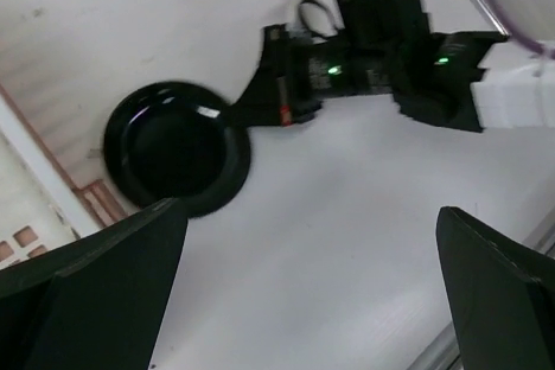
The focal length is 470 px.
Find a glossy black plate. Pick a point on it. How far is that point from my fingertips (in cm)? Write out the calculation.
Where the fingertips would meet: at (308, 211), depth ~ 14.9 cm
Glossy black plate: at (170, 144), depth ~ 48.9 cm
Ahead = object depth - fingertip depth = 48.9 - 14.9 = 34.0 cm
Right of the fingertips ~ -15.9 cm
Down from the fingertips ~ -3.3 cm
Distance = sqrt(ahead**2 + right**2 + down**2) = sqrt(34.0**2 + (-15.9)**2 + (-3.3)**2) = 37.7 cm
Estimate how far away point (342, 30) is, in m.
0.43
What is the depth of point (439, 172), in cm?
60.3
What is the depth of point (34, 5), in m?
0.49
